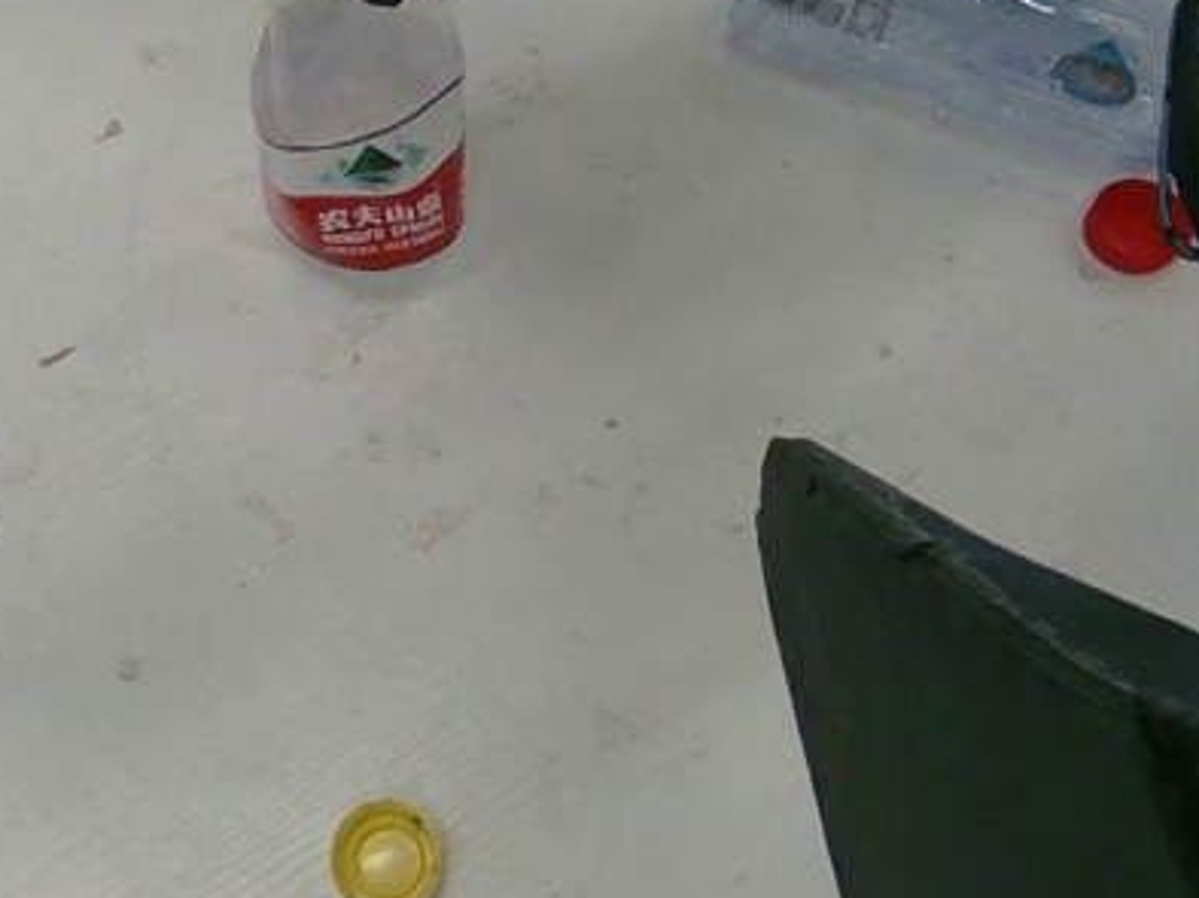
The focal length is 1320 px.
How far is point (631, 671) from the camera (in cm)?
38.6
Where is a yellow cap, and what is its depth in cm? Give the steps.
Position in the image: (384, 859)
Opposite edges: (333, 861), (442, 861)
Size in the image = 442 − 333 = 109 px
Actual size ≈ 3.0 cm
Distance from the camera = focal length × actual size ÷ size in the image = 1320 × 3.0 ÷ 109 = 36.3 cm
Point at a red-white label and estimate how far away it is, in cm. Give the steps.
Position in the image: (357, 196)
Opposite edges: (280, 224), (463, 165)
Size in the image = √((463 − 280)² + (224 − 165)²) = 192 px
Actual size ≈ 6.1 cm
Distance from the camera = focal length × actual size ÷ size in the image = 1320 × 6.1 ÷ 192 = 41.9 cm
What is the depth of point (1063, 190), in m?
0.459
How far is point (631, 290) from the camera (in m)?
0.446
